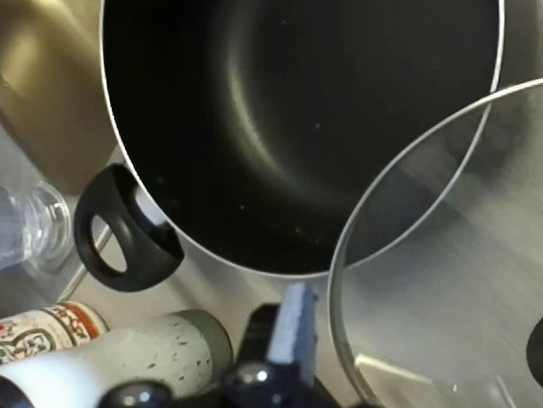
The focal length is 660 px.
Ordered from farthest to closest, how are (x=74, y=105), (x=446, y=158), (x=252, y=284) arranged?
(x=74, y=105) → (x=252, y=284) → (x=446, y=158)

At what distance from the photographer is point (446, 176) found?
287mm

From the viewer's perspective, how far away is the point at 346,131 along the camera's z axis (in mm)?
442

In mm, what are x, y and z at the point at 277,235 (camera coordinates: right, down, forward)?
(4, 20, 414)

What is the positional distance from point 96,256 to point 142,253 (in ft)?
0.121

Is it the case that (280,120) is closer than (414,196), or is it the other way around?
(414,196)

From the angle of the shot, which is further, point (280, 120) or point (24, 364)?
point (280, 120)

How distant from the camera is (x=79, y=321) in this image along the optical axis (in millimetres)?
576

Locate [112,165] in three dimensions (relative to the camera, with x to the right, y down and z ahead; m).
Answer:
(-0.098, -0.024, 0.433)

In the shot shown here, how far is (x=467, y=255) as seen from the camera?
40.4 cm

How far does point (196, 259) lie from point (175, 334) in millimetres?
75

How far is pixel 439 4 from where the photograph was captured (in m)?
0.393

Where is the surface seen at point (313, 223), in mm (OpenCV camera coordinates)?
(28, 13, 434)

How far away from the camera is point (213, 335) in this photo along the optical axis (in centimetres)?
50.2

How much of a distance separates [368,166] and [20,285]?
1.293ft

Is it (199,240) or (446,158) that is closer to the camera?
(446,158)

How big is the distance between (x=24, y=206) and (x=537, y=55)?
456 millimetres

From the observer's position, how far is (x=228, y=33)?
474 millimetres

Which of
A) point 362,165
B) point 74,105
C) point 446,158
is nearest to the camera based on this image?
point 446,158

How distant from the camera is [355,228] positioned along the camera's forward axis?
30.4 centimetres

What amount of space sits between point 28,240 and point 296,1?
0.326 metres

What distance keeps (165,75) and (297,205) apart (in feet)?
0.399

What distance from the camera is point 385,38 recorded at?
0.418 m
